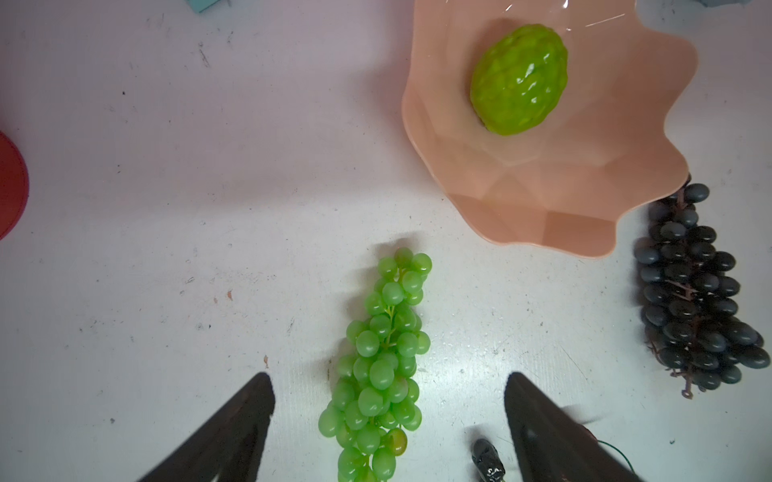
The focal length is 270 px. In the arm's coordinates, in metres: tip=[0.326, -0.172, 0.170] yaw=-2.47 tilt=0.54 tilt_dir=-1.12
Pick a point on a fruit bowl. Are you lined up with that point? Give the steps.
Fruit bowl: pixel (545, 186)
Going straight down, the gripper lands at: (361, 306)
Gap right in the picture ≈ 0.176 m
Gap up in the picture ≈ 0.107 m
Picture right, in the arm's axes = (cos(yaw), sin(yaw)) = (cos(-2.47), sin(-2.47)) = (-0.783, -0.622)
Picture up, in the arm's axes = (-sin(yaw), cos(yaw)) = (0.622, -0.783)
Move = gap right · picture right + gap up · picture up = 0.176 · (-0.783, -0.622) + 0.107 · (0.622, -0.783) = (-0.071, -0.193) m
New position = tip + move = (0.326, -0.172) + (-0.071, -0.193) = (0.255, -0.365) m
Length of the move = √((-0.071)² + (-0.193)²) = 0.206 m
Lined up (within 0.02 m)? 0.206 ≥ 0.02, so no
